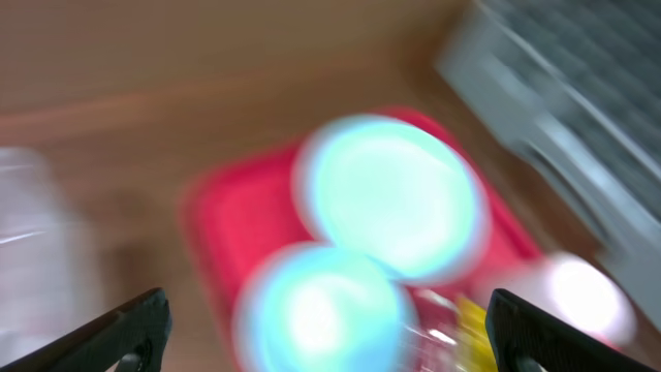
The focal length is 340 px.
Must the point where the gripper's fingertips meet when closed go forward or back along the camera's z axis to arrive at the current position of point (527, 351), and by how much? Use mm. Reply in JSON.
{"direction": "back", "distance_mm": 18}

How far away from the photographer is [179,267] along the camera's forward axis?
0.29 m

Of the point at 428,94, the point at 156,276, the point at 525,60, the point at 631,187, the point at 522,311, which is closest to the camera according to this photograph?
the point at 522,311

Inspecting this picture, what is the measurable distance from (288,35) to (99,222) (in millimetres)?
290

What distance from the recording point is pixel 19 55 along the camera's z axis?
0.29 m

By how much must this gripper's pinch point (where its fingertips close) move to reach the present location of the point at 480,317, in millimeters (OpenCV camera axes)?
(123, 73, 178)

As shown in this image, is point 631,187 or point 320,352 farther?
point 631,187

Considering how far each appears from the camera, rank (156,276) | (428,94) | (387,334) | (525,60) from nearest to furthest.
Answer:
1. (387,334)
2. (156,276)
3. (525,60)
4. (428,94)

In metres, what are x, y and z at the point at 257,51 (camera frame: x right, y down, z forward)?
(-0.090, -0.166, 0.407)

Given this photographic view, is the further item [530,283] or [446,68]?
[446,68]

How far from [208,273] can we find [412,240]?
195 mm

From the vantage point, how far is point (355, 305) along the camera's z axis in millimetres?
289

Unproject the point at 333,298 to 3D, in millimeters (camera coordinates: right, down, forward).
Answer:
(1, 97, 292)

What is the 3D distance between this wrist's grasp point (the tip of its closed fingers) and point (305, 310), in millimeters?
204

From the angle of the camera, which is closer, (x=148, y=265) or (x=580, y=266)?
(x=580, y=266)

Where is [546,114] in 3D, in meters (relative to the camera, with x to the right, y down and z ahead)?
(0.235, -0.080, 0.363)

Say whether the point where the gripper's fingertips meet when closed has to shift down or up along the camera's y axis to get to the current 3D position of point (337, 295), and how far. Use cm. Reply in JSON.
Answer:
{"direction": "down", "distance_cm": 6.0}

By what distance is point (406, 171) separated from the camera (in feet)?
1.23

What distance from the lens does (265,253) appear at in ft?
1.01

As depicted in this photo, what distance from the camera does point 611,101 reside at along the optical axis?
37.0cm

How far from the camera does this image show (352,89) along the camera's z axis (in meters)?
0.43

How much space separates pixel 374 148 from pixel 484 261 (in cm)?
16.7

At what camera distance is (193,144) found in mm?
357

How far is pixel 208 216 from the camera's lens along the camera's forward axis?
1.041 feet

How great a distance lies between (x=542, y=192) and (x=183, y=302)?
0.41 metres

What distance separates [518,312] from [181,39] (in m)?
0.39

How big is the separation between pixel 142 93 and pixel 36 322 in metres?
0.24
